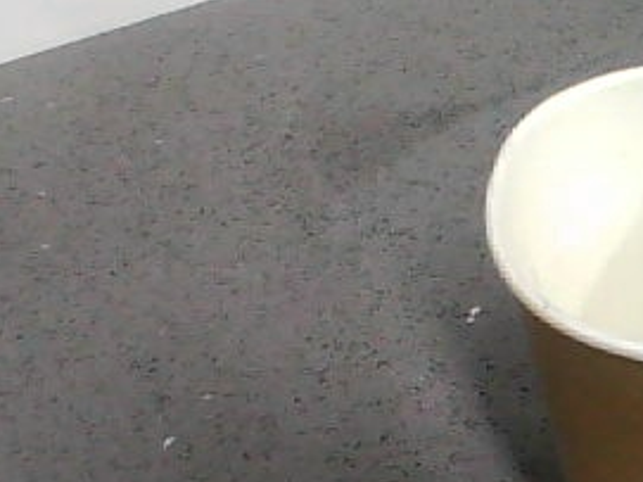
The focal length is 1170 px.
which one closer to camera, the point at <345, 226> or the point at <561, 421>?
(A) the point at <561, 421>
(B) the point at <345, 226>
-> A
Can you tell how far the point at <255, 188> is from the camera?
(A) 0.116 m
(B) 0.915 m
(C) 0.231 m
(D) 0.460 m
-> D
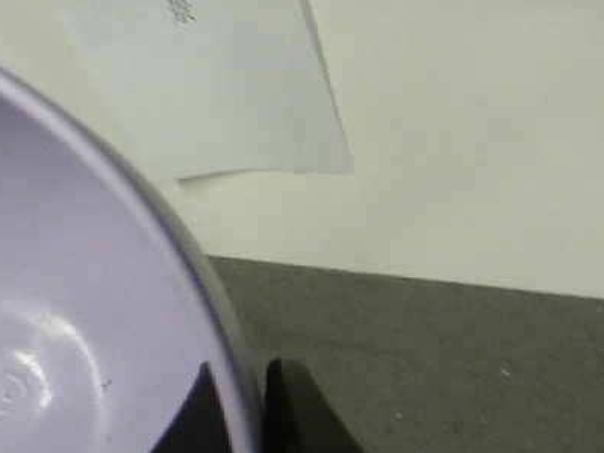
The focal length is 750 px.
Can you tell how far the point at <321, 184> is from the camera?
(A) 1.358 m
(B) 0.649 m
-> B
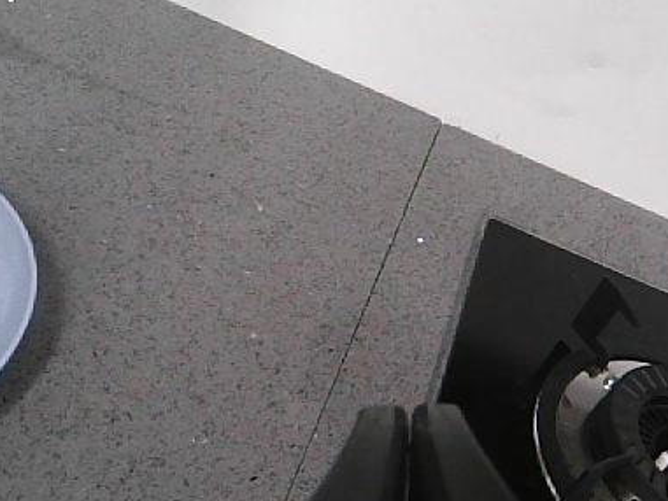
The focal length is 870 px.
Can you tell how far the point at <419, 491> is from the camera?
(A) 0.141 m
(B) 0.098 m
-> B
